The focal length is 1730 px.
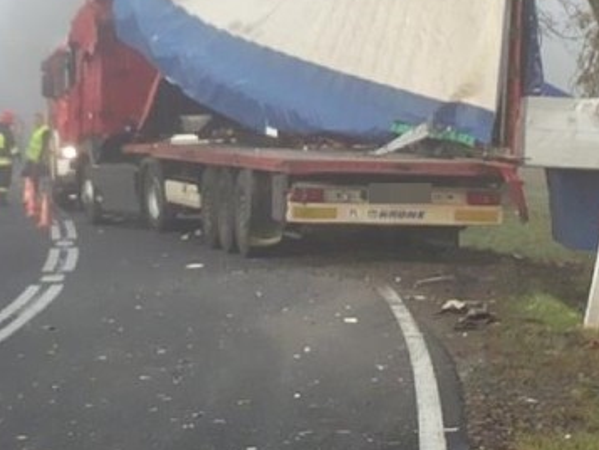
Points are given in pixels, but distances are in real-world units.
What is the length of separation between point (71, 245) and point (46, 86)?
11281 mm

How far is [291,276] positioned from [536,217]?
1388cm

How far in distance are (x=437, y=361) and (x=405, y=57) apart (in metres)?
6.86

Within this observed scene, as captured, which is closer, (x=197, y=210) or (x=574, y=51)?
(x=197, y=210)

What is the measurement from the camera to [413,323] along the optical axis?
1335 cm

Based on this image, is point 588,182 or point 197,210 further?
point 197,210

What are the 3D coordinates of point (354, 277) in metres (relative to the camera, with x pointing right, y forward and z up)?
(0.54, 16.84, -0.51)

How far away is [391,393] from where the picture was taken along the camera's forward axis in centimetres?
1018

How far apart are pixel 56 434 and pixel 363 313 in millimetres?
5019

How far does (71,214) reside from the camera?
1206 inches

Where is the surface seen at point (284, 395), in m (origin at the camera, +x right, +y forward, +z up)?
(-0.09, 10.34, -1.01)

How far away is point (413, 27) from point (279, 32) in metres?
2.68

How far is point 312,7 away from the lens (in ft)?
64.0

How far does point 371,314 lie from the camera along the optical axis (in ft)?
45.8

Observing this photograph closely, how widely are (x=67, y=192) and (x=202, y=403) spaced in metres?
21.0

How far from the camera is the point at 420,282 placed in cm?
1622

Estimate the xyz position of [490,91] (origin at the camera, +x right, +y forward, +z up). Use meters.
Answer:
(1.85, 16.70, 1.29)

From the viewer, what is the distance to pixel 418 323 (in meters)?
13.4

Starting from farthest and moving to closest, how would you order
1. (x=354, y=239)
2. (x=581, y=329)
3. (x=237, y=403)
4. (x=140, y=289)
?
(x=354, y=239)
(x=140, y=289)
(x=581, y=329)
(x=237, y=403)

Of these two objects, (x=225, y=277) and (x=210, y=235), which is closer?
(x=225, y=277)

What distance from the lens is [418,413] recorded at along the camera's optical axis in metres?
9.51

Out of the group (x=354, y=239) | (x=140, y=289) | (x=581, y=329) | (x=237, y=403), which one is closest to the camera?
(x=237, y=403)

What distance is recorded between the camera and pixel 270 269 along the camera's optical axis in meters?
17.9
